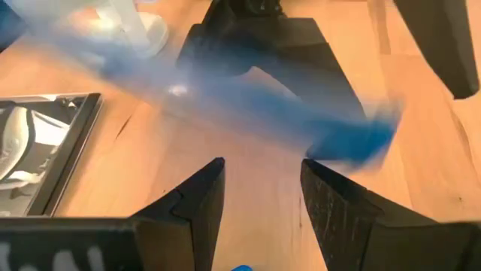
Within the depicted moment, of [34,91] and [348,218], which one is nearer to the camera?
[348,218]

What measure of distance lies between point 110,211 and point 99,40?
24.4 centimetres

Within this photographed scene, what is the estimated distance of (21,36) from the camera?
0.34 meters

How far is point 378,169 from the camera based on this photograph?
0.595 feet

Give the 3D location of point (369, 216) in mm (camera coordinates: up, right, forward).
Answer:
(-20, 32, 60)

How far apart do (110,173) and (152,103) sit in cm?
7.9

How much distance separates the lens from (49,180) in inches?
7.83

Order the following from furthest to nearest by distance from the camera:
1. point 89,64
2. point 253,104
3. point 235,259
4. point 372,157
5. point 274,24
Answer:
1. point 89,64
2. point 253,104
3. point 372,157
4. point 235,259
5. point 274,24

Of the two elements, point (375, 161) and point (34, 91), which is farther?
point (34, 91)

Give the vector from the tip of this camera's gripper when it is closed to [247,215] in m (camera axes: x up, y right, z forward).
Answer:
(-0.037, -0.006, 0.062)

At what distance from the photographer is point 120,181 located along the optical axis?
19.6 cm

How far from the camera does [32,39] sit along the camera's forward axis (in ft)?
1.11

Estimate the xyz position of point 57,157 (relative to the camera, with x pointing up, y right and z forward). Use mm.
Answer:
(-19, -160, 211)

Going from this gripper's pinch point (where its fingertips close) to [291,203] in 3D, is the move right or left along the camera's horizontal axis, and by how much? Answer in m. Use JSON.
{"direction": "right", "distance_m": 0.026}

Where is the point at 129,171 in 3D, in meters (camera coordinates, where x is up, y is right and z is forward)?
(-0.029, -0.091, 0.200)

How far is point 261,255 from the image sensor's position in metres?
0.15

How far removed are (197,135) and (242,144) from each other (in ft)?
0.14

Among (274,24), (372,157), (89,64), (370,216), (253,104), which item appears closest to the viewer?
(370,216)

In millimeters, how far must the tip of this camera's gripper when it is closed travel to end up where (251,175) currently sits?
80

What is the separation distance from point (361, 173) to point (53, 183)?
243 mm

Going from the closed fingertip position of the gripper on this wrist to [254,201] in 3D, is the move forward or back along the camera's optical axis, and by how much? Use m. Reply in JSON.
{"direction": "forward", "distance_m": 0.067}

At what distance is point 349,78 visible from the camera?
0.24 m

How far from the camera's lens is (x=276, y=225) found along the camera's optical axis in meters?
0.17

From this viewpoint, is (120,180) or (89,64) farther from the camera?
(89,64)

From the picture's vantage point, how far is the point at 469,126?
19.4cm

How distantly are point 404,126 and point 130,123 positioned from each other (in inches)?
9.54
